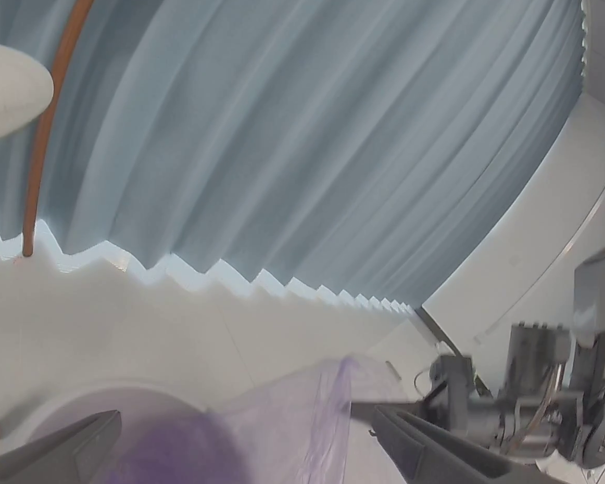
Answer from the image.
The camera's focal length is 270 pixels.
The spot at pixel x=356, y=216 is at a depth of 109.4 cm.
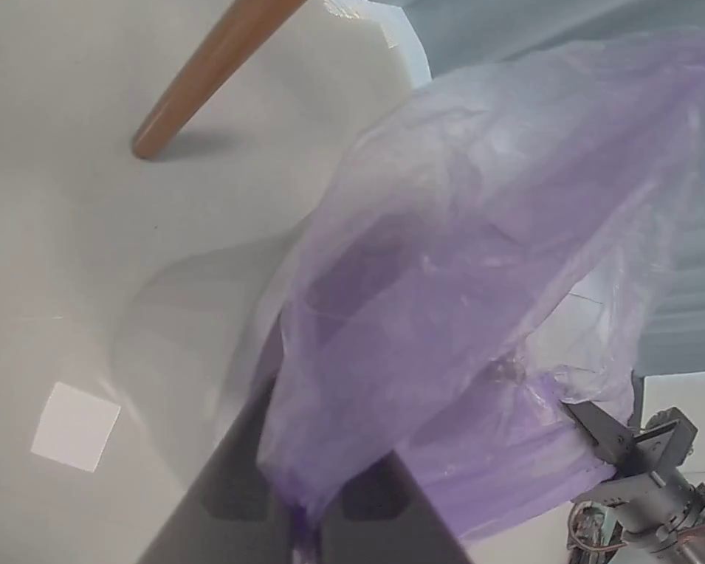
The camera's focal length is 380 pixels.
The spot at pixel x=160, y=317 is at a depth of 32.2 cm.
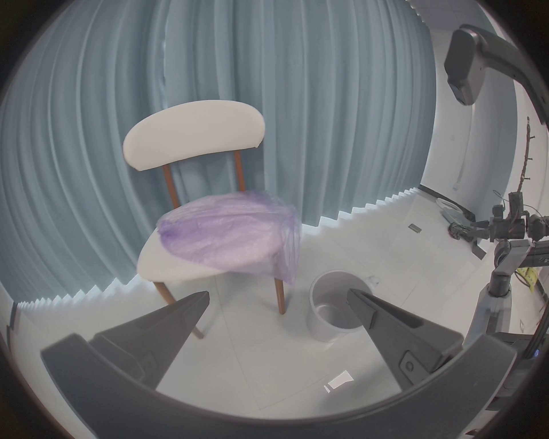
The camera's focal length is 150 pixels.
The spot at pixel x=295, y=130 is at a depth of 65.6 cm.
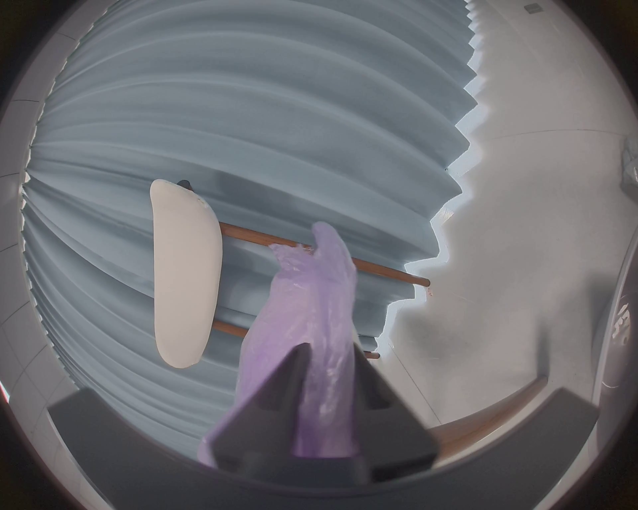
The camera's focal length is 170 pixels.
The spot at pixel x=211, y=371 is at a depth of 51.0 cm.
